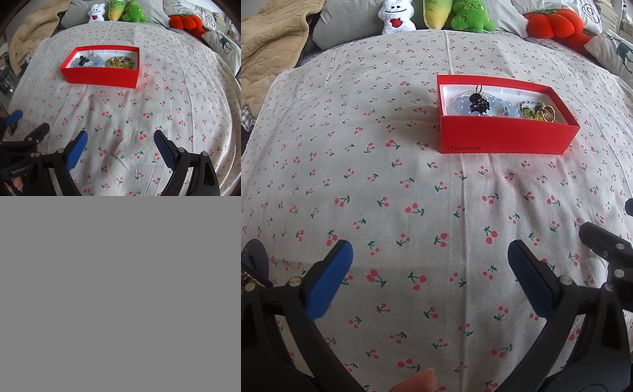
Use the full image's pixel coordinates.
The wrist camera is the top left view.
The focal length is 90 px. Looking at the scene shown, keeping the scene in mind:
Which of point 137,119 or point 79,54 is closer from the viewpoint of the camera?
point 137,119

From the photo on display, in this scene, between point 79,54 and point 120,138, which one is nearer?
point 120,138

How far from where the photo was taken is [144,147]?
0.139m

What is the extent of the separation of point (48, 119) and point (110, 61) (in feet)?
0.649

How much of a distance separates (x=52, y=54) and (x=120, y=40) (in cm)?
32.4

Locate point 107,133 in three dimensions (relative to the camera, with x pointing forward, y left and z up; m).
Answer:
(0.158, 0.024, -0.049)

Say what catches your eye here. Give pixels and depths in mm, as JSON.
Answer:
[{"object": "red box", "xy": [102, 75], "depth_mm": 180}, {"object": "bed", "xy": [150, 105], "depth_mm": 180}]

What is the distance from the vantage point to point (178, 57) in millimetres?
267

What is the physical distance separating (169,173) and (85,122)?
0.185 metres

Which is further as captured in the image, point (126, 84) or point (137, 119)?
point (126, 84)

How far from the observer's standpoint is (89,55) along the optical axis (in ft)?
0.695

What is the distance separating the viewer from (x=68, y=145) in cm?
7.6

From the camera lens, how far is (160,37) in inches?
11.73

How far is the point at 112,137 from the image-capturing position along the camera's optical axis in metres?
0.154

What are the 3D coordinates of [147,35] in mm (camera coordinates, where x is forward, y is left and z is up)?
(302, -114, 301)

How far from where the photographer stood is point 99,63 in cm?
19.0

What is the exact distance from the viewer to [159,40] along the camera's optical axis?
0.298 meters

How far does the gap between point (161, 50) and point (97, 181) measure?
415 millimetres
